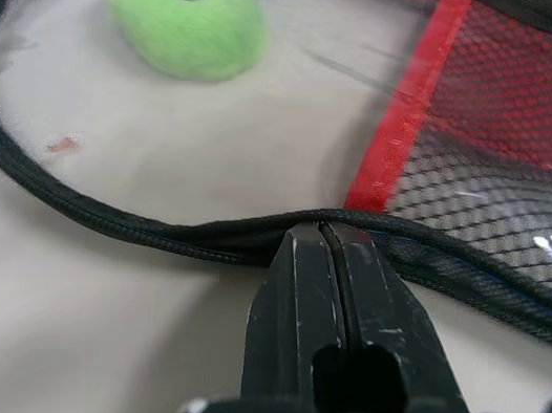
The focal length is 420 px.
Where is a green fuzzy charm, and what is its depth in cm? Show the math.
Position in the image: (183, 1)
Edges: (112, 13), (261, 13)
Apparent size = 261 - 112 = 149 px
Actual size ≈ 5.1 cm
Depth = focal length · actual size / apparent size = 420 · 5.1 / 149 = 14.4 cm
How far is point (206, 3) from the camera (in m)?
0.13
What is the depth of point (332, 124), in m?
0.13
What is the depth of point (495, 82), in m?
0.13
